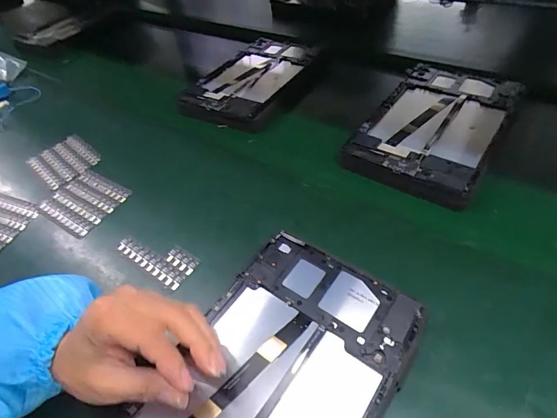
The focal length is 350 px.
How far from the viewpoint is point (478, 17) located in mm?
752

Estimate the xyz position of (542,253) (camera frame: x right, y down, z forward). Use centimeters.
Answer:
(24.7, 4.1, 32.9)

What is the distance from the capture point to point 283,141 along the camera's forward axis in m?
0.483

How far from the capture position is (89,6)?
110.5cm

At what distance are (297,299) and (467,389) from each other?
0.466 feet

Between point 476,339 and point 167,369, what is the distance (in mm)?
233

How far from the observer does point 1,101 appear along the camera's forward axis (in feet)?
2.155

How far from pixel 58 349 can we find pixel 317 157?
0.330 m

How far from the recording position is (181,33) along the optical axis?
82.9 cm

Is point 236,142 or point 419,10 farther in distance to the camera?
point 419,10

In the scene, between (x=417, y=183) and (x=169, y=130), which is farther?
(x=169, y=130)

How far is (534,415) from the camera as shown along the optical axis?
24.6cm

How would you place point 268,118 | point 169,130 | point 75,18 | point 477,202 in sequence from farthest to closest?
point 75,18 > point 169,130 > point 268,118 > point 477,202

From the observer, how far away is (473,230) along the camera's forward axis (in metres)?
0.349

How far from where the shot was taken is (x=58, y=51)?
2.589ft

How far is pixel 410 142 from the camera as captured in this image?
418mm

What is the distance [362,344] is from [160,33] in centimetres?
90.9

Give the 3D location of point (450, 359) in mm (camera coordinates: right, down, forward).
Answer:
(132, 116, 270)

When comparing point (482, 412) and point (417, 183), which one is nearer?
point (482, 412)

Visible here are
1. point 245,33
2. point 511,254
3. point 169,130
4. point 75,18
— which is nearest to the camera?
point 511,254

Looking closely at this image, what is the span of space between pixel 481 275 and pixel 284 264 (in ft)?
0.579

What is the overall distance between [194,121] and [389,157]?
11.67 inches

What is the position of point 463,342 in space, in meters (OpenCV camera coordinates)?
(0.145, 0.104, 0.276)
